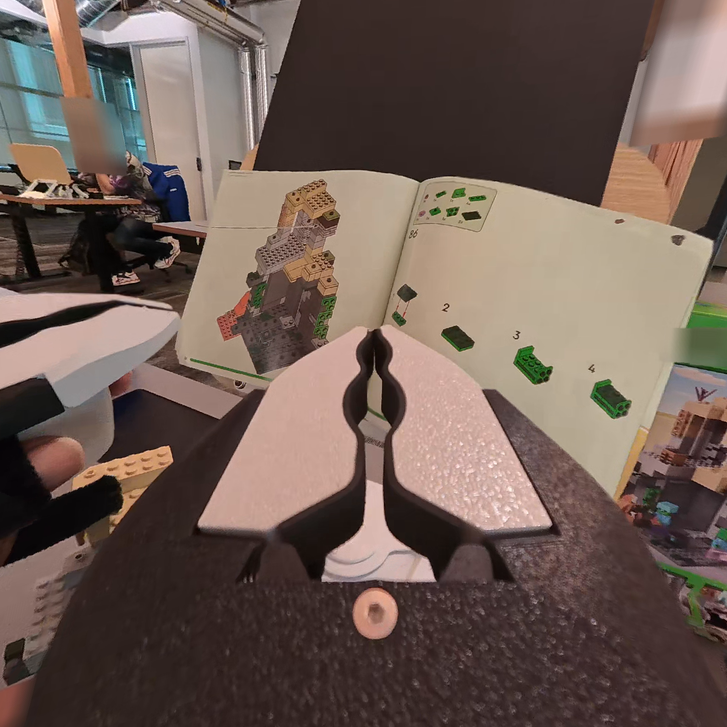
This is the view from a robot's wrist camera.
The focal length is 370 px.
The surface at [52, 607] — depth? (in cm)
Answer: About 22.2 cm.
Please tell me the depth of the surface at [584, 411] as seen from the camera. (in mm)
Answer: The camera is 219 mm from the surface at [584, 411].
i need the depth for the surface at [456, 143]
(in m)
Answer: About 0.266 m from the camera.
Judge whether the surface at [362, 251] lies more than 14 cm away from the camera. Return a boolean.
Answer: true
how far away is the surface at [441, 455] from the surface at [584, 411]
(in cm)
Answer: ~18.4 cm
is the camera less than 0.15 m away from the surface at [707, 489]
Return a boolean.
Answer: false
